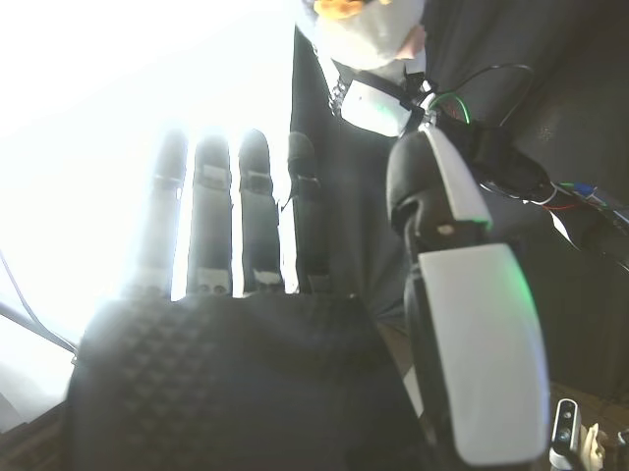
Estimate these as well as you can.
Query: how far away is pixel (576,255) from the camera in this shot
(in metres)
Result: 0.605 metres
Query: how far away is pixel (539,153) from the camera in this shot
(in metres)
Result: 0.574 metres
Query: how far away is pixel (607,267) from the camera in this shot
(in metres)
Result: 0.589 metres
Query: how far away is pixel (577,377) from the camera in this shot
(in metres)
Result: 0.668 metres
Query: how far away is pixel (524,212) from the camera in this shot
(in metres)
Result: 0.622 metres
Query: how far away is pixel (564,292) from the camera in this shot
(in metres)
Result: 0.631 metres
